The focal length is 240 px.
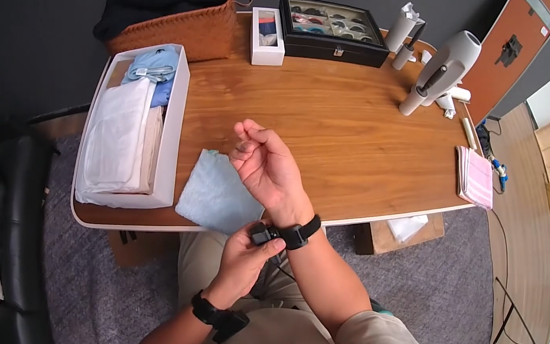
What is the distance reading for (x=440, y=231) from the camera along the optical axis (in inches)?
44.44

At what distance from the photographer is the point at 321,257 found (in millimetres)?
352

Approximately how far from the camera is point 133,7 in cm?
50.5

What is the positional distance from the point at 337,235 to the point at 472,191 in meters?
0.794

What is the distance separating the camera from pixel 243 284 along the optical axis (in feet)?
1.145

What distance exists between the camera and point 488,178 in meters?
0.614

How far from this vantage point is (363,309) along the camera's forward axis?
0.343 metres

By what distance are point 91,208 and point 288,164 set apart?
501 mm

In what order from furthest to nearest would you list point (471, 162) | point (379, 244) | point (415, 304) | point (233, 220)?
point (415, 304), point (379, 244), point (471, 162), point (233, 220)

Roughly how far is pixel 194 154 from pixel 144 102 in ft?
0.565

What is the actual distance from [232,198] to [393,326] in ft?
1.326

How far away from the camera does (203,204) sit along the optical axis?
495 millimetres

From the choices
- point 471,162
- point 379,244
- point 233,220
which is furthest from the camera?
point 379,244

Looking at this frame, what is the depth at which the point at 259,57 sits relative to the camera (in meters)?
0.632

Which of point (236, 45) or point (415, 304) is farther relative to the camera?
point (415, 304)

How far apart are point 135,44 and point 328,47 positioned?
0.549 meters

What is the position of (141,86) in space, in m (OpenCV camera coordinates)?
(-0.283, -0.182, 0.438)

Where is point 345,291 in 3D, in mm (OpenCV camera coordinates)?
(113, 192, 346)

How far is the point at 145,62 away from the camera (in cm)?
47.8

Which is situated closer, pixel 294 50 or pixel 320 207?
pixel 320 207

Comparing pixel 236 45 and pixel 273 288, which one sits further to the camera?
pixel 236 45

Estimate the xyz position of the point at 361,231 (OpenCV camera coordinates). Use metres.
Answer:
(0.445, 0.302, 1.177)

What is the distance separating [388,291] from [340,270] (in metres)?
1.167
